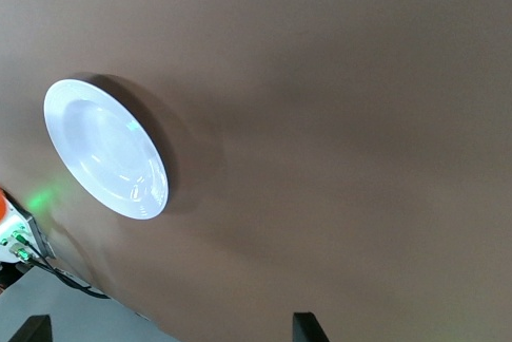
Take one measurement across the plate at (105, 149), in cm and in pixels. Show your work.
Real size ≈ 21.7 cm
Opposite edges: (47, 90), (163, 207)
Size in the image = √((163 - 47)² + (207 - 90)²) = 165 px
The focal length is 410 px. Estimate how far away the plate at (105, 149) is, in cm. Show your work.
Depth = focal length × real size / size in the image = 410 × 21.7 / 165 = 53.9 cm
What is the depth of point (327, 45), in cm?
32.5
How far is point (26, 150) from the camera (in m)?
0.78
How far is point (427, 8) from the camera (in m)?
0.27
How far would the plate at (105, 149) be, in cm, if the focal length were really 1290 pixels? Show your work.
Depth = focal length × real size / size in the image = 1290 × 21.7 / 165 = 169.7 cm
